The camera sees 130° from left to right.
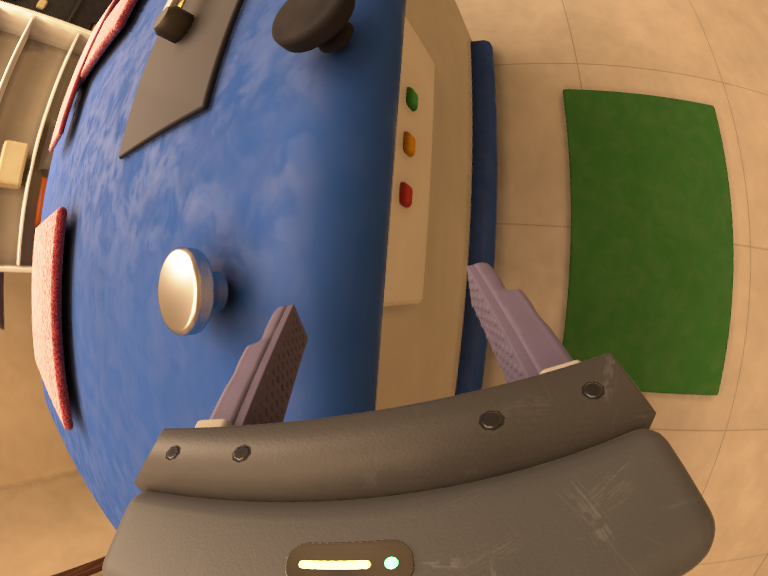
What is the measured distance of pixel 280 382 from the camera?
4.62 inches

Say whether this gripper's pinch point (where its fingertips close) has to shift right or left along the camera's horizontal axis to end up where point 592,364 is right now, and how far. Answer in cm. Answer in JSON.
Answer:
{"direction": "right", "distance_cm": 4.3}

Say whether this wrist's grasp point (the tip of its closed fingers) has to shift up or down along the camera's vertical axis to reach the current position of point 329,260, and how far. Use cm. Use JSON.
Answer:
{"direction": "up", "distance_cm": 2.3}

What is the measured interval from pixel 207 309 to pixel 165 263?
0.163ft

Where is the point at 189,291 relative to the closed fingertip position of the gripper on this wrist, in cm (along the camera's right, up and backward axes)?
(-11.2, 0.5, -2.1)

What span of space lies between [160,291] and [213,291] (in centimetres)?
5.0

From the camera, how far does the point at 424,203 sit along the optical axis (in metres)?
0.550

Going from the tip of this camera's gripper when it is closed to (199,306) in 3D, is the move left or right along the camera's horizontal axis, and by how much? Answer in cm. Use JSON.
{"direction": "left", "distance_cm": 10.5}

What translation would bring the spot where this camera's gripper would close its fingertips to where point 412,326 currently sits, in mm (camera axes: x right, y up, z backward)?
(51, -61, -446)

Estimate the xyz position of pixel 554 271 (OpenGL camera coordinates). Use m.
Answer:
(0.510, 0.049, -0.923)

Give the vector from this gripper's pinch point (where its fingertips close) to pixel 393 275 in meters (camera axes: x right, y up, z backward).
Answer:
(0.013, 0.024, -0.307)

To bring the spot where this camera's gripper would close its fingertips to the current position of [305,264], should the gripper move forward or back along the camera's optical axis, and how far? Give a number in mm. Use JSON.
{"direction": "forward", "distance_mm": 33}

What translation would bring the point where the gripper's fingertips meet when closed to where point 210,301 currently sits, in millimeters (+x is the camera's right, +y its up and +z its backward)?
(-101, -1, -27)

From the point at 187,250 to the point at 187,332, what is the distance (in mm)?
49

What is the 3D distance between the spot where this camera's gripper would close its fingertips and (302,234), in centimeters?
6.8

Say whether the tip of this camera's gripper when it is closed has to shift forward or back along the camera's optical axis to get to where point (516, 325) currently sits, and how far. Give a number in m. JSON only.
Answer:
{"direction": "back", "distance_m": 0.055}

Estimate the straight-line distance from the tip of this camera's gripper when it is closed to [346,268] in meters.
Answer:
0.048

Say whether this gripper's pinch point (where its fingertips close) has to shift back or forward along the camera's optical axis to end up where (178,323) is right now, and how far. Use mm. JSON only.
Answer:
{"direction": "forward", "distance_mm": 27}

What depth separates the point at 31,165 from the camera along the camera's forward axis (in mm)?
1238

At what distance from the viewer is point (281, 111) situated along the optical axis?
193mm
